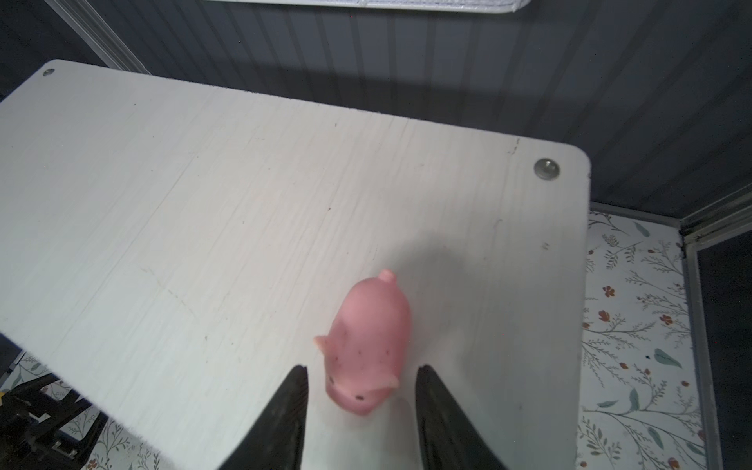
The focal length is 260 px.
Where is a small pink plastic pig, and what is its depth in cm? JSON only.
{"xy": [364, 345], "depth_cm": 9.3}
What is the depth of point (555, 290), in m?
0.115
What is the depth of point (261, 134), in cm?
18.5
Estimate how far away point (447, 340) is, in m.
0.113
